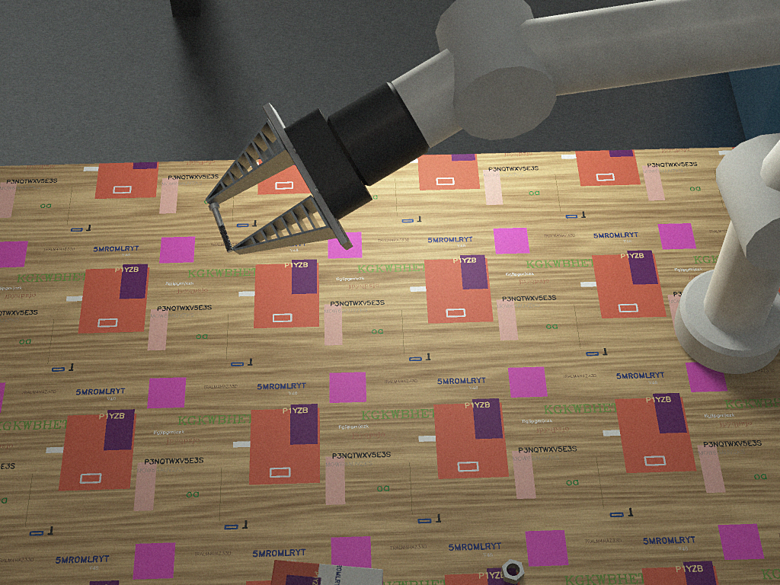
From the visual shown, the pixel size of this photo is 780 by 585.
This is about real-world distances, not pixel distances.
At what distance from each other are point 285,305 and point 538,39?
1.291ft

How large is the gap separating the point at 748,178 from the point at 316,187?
1.111 ft

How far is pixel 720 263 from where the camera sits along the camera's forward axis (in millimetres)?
1092

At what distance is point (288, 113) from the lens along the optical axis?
2.57 meters

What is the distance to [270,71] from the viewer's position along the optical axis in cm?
263.7

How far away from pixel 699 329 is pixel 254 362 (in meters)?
0.39

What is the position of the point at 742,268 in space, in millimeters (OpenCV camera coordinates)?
(285, -19, 1064)

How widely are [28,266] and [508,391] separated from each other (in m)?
0.46

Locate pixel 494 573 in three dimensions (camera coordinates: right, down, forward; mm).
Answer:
(83, 222, 1039)

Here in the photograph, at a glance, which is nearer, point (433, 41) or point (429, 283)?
point (429, 283)

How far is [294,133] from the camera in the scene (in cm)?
93.6

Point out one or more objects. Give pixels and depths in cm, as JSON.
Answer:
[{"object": "bolt", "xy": [215, 209], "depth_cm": 95.3}]

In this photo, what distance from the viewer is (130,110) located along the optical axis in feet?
8.44

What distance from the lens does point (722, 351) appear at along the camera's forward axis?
1.12 meters

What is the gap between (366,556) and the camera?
1047 millimetres

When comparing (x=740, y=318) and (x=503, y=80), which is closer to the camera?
(x=503, y=80)

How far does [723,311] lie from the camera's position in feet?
3.66

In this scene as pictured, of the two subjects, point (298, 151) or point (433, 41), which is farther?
point (433, 41)
